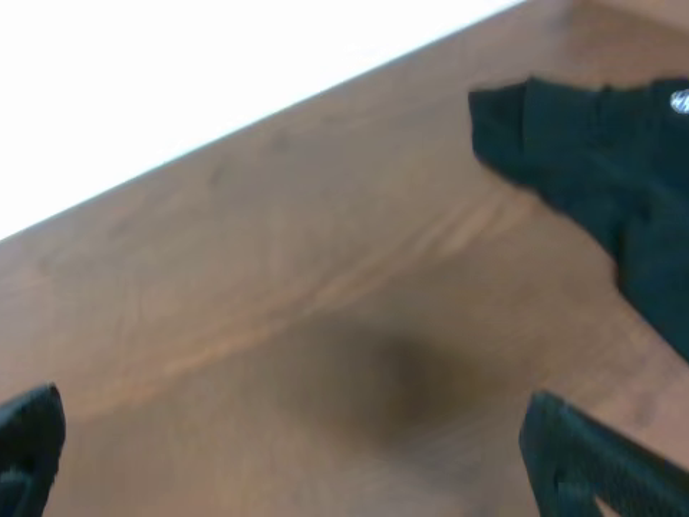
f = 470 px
Q1. find the forward offset of the black garment located at column 636, row 164 from the fingertips along the tool axis
A1. 0.312m

Q2. State the lateral offset of the black garment located at column 636, row 164 with respect to the gripper tips.
A2. 0.284m right

